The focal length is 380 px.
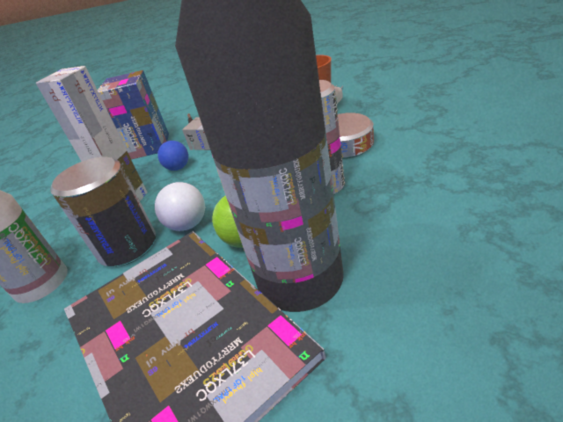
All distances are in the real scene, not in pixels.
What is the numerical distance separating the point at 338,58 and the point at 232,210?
735mm

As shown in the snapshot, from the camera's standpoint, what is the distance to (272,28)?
0.679ft

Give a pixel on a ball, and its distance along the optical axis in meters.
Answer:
(179, 207), 0.437 meters

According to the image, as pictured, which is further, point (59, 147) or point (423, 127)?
point (59, 147)

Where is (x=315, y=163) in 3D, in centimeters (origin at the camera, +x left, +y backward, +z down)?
(-2.4, -26.7, -3.3)

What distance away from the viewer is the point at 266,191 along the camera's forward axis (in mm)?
264

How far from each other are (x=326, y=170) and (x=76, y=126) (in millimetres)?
340

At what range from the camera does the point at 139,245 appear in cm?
43.9

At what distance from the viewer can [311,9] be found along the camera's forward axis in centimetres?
145.0

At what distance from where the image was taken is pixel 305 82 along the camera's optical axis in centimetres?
23.4

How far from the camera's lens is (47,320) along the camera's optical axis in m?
0.397

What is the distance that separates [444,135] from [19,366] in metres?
0.573

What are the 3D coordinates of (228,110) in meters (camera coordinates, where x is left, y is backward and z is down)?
(0.032, -0.230, -0.061)

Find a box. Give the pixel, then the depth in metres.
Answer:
[135,113], 0.626 metres

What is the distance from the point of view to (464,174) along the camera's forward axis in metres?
0.460

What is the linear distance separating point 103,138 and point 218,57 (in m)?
0.335

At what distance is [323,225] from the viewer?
11.80 inches

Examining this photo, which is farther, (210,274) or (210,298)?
(210,274)
